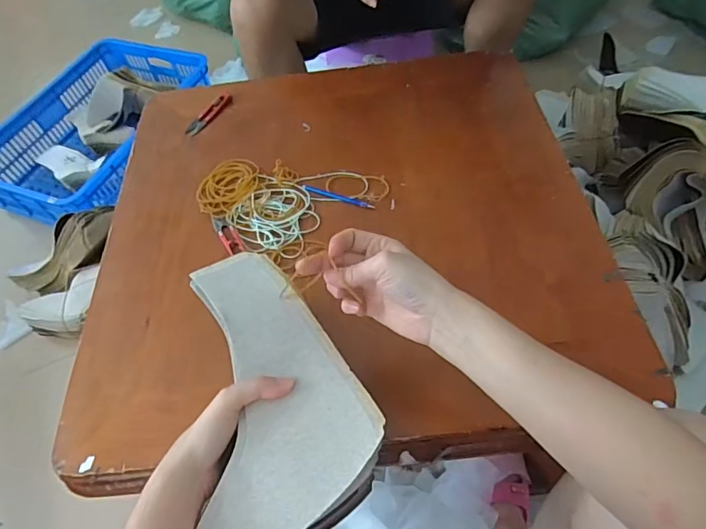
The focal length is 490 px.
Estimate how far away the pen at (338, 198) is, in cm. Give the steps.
Edge pixels: (303, 187), (374, 207)
Real span across the view ≈ 9.9 cm
Span in the image = sqrt((374 - 303)^2 + (207 - 187)^2) = 74 px
Distance = focal length * real span / span in the image = 490 * 9.9 / 74 = 65.6 cm
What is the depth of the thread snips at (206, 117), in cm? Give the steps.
Edge pixels: (187, 135), (230, 94)
Real span across the view ≈ 9.5 cm
Span in the image = sqrt((230 - 187)^2 + (135 - 94)^2) = 59 px
Distance = focal length * real span / span in the image = 490 * 9.5 / 59 = 78.9 cm
